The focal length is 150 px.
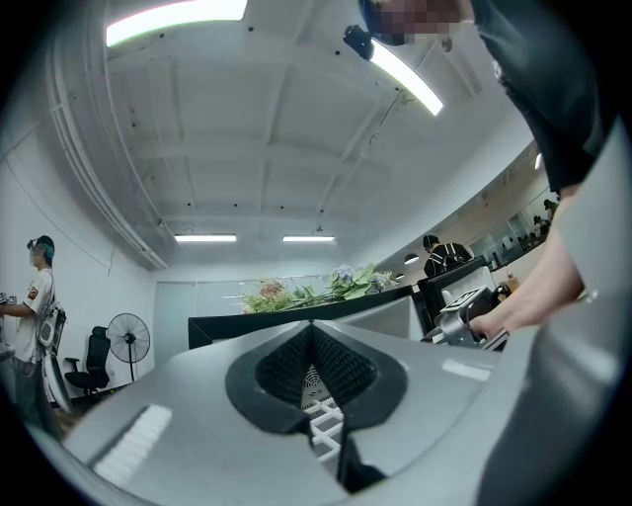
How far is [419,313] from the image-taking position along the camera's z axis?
0.291m

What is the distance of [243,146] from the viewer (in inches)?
85.67

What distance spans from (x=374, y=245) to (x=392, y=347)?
4.699 metres

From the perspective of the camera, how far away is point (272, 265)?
14.411ft

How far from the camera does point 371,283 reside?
361 millimetres

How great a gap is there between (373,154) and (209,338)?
3.740 metres

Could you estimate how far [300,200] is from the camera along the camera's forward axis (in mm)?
3669

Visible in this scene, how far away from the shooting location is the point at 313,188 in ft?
11.211

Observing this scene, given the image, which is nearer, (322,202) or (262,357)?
(262,357)

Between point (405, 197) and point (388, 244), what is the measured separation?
1.369 meters

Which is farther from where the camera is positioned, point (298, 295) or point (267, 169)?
point (267, 169)

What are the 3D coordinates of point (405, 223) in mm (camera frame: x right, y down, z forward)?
(2322, -709, 3493)

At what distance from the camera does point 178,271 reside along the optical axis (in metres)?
3.117

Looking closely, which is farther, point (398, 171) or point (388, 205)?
point (388, 205)

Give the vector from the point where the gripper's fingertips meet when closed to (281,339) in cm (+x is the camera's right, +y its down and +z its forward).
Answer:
(-2.8, 0.0, -2.9)

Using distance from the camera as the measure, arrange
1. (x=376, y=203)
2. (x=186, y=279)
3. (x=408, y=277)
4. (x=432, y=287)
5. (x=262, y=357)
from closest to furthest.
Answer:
1. (x=262, y=357)
2. (x=432, y=287)
3. (x=186, y=279)
4. (x=376, y=203)
5. (x=408, y=277)

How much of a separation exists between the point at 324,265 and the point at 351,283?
187.76 inches

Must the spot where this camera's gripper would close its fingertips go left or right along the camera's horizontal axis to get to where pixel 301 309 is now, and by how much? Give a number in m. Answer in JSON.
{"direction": "left", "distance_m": 0.025}

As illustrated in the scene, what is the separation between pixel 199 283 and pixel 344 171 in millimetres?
4520

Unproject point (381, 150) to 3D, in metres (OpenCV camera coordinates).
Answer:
(1.433, -2.186, 2.726)

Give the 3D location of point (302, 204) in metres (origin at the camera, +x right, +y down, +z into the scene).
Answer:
(-0.343, -1.242, 3.810)

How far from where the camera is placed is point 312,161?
2789mm

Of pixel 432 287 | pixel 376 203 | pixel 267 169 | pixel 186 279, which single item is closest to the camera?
pixel 432 287

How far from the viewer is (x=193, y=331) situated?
104mm

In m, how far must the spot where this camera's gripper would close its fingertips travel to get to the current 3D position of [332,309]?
0.088

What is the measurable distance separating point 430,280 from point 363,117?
10.218 feet

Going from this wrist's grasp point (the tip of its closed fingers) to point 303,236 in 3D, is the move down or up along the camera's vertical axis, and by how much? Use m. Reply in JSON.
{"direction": "up", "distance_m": 0.391}
